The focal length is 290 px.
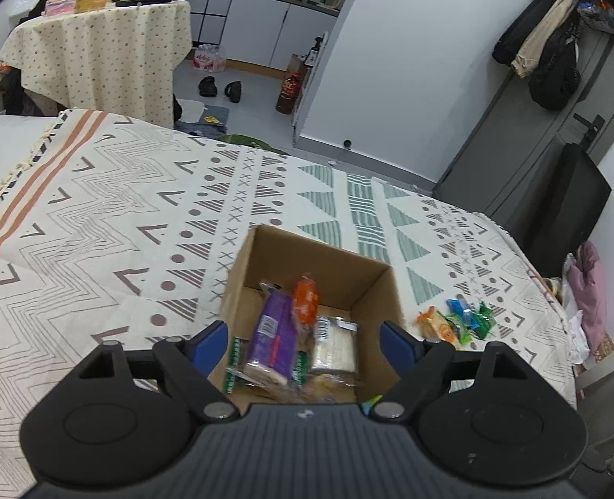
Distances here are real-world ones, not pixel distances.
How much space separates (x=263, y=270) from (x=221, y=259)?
7.7cm

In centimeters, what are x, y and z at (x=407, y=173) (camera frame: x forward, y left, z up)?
(163.0, -60.6, 45.9)

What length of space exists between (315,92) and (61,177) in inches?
48.86

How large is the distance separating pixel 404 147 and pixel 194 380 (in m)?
1.679

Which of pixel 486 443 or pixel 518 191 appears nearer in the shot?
pixel 486 443

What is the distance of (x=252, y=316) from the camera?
30.4 cm

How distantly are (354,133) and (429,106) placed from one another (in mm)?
447

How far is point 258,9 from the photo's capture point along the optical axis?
5.721ft

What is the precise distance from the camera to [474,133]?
138.6 cm

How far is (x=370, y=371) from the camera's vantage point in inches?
10.78

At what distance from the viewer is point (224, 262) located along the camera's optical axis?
35.5 cm

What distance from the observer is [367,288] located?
1.074ft

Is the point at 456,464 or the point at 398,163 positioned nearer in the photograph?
the point at 456,464

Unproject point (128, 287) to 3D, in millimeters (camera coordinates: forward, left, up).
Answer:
(282, 203, -42)

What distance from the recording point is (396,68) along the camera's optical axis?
1.169m

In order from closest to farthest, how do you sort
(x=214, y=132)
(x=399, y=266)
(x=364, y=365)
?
(x=364, y=365)
(x=399, y=266)
(x=214, y=132)

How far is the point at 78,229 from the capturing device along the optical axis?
30.5cm

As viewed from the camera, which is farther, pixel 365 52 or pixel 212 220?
pixel 365 52

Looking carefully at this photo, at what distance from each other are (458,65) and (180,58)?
1282mm

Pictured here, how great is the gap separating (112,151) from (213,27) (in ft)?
9.063

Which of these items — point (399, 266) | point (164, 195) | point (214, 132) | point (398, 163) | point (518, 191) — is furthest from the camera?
point (398, 163)

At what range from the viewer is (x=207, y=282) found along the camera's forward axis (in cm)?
32.7

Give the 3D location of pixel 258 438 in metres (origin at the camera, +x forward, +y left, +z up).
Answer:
(0.049, 0.010, -0.038)
